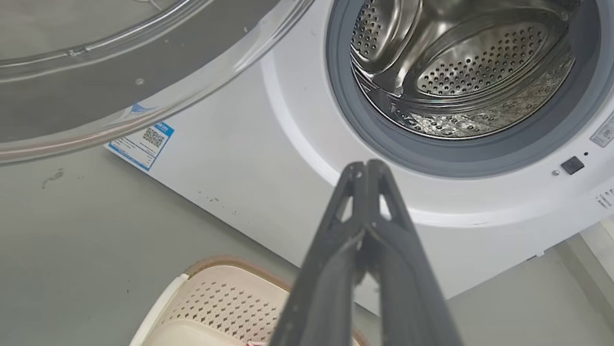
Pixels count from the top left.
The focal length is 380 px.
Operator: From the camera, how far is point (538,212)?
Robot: Close to 49.2 cm.
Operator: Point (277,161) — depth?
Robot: 55.3 cm.
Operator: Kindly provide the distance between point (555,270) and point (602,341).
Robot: Roughly 29.6 cm in a straight line.
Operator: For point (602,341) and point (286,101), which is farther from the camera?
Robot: Looks like point (602,341).
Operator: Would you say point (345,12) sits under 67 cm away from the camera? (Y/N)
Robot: Y
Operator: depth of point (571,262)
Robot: I'd say 152.5 cm.
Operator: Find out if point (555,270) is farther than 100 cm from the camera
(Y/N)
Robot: Y
